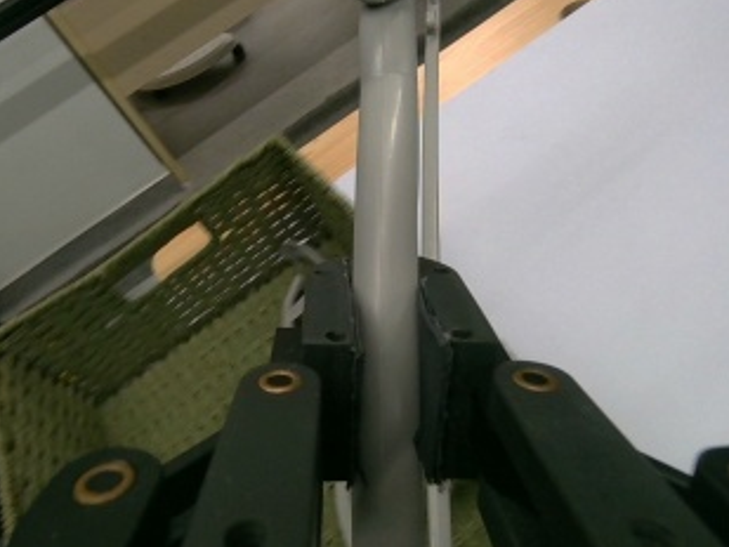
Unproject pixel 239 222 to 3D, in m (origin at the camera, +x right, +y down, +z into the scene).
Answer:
(-0.100, -0.040, 0.402)

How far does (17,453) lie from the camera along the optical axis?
28.7cm

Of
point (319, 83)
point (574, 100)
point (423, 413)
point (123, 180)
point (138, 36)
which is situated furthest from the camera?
point (319, 83)

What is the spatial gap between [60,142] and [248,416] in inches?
56.25

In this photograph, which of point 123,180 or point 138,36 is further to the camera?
point 123,180

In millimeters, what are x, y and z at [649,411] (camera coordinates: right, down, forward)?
(171, 83, 320)

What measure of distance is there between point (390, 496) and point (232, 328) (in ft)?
1.16

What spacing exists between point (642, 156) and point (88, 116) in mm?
1269

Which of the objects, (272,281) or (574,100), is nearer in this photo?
(272,281)

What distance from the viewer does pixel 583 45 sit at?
0.52m

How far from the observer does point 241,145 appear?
1573 millimetres

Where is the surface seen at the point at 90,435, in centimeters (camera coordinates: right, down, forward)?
(-20.8, 12.3, 37.4)

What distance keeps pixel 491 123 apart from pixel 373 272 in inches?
16.81

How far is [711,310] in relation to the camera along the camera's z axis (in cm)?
34.5

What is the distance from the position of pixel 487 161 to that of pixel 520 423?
1.401 feet

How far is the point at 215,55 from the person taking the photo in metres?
1.75

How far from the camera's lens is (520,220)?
0.42m

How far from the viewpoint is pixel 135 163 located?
1.39m

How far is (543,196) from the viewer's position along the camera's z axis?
428mm

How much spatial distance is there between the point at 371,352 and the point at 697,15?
22.46 inches

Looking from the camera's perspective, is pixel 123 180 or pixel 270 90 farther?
pixel 270 90

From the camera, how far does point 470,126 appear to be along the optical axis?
496mm

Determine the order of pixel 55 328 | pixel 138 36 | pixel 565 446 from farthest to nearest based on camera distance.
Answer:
pixel 138 36, pixel 55 328, pixel 565 446
